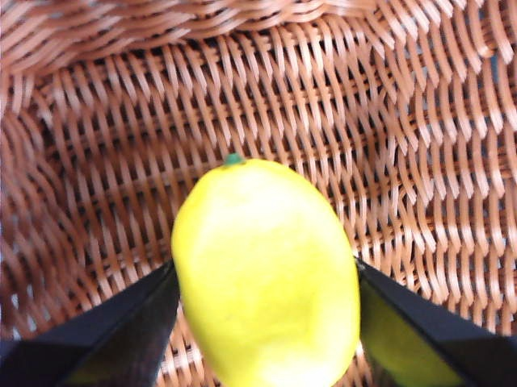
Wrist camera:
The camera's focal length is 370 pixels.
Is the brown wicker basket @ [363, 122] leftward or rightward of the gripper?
Right
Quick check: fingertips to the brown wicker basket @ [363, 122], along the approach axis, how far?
Roughly 4.3 cm
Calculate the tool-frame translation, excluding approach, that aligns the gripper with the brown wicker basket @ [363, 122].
Right 4.2 cm, up 4.5 cm
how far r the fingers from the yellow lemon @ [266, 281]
Roughly 3.2 cm
